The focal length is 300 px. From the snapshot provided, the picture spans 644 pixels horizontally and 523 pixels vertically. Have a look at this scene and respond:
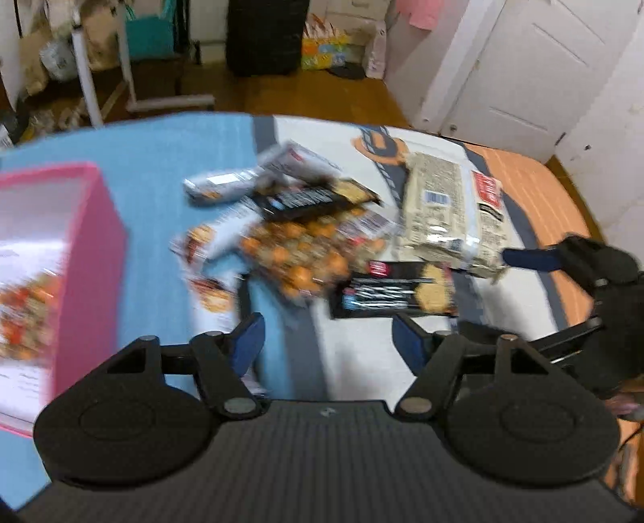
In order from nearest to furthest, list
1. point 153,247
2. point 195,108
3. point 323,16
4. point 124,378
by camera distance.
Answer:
1. point 124,378
2. point 153,247
3. point 195,108
4. point 323,16

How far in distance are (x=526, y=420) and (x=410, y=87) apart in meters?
1.507

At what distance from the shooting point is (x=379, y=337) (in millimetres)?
255

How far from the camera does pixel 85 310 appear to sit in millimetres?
159

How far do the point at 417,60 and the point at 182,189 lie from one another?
4.278 ft

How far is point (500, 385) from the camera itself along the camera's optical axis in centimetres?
6.1

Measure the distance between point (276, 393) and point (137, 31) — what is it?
1359 millimetres

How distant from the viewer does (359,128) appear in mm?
427

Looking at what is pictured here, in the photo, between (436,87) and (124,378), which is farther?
(436,87)

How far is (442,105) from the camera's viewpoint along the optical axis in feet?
3.810

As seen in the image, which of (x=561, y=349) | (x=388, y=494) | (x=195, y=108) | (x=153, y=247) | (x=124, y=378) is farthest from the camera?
(x=195, y=108)

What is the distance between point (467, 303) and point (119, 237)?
0.356 meters

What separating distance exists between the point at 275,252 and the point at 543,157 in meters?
1.909

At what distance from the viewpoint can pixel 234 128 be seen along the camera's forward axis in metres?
0.376

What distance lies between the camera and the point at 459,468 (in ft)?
0.133

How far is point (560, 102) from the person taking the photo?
1074 millimetres

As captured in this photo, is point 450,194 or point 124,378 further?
point 450,194

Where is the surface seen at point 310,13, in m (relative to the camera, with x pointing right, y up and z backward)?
(-0.083, 1.235, -1.211)

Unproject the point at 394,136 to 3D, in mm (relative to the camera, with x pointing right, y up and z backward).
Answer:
(108, 179, -445)

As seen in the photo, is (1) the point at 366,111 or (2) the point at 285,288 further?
(1) the point at 366,111

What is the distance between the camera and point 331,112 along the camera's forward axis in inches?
48.01

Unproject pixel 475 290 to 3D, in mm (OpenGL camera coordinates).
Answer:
(167, -45, -306)

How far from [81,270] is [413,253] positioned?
0.302m
